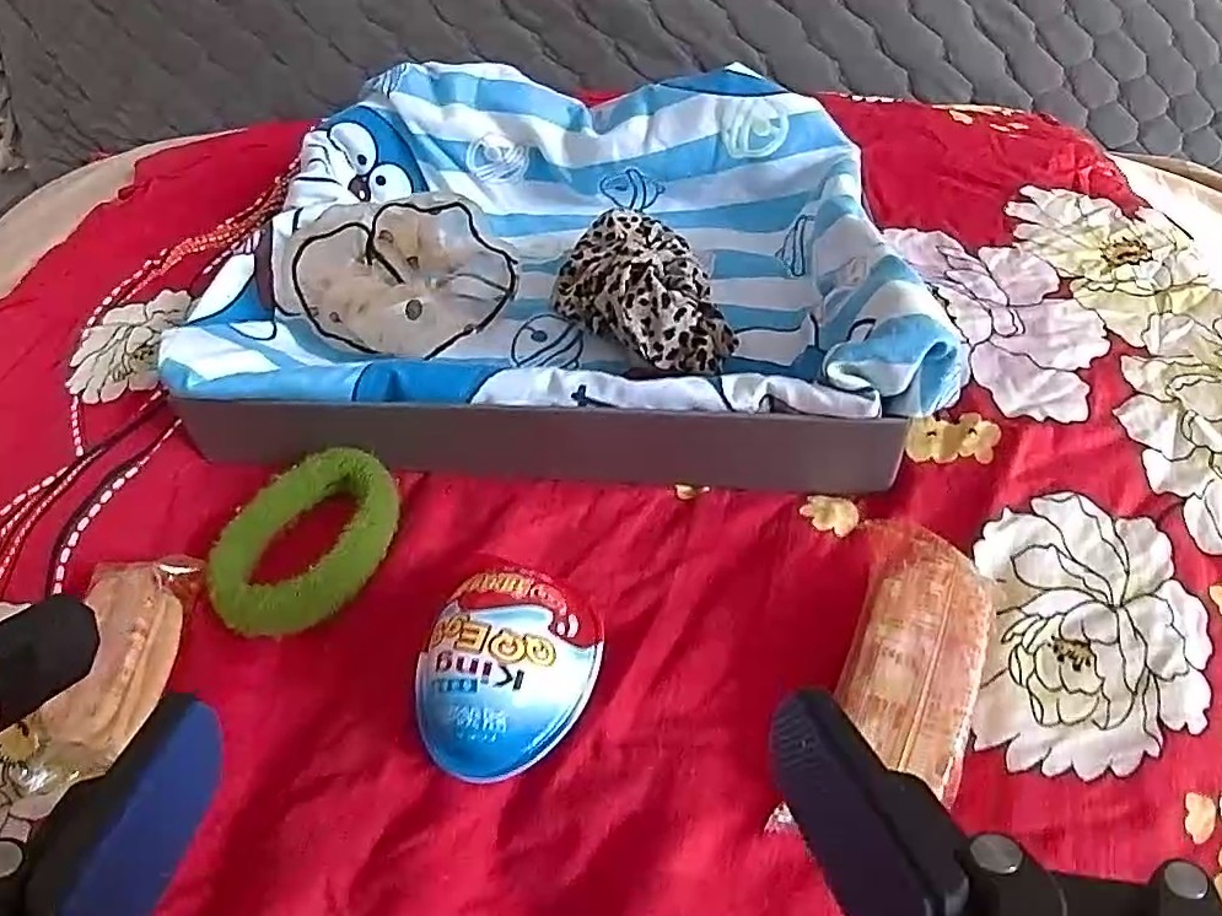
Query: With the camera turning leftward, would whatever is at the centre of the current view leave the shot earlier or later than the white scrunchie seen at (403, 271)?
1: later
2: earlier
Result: 2
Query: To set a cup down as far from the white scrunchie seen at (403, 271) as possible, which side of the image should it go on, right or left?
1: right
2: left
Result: 1
